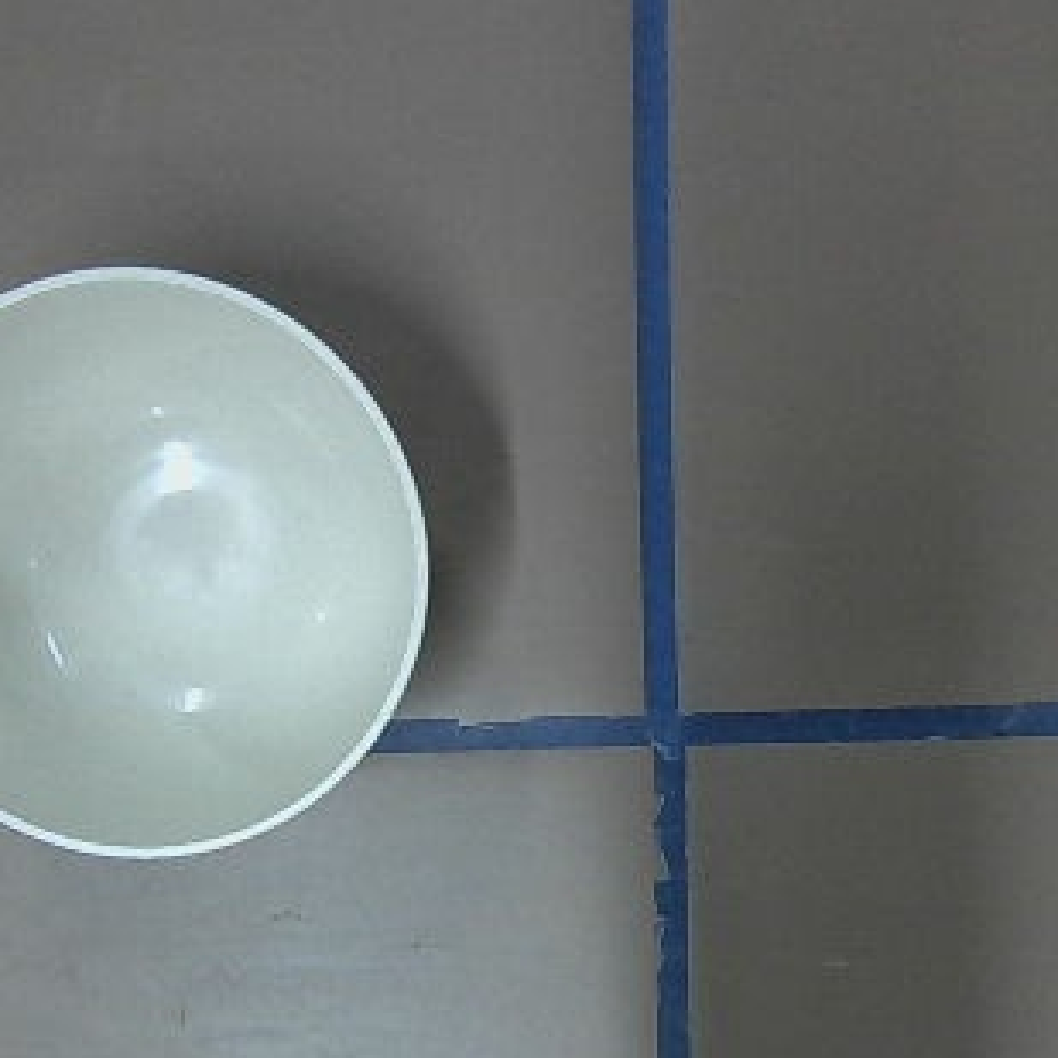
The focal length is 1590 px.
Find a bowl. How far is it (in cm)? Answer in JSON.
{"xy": [138, 583], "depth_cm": 47.8}
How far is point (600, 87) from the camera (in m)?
0.458
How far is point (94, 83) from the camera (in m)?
0.460
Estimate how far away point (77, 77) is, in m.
0.460
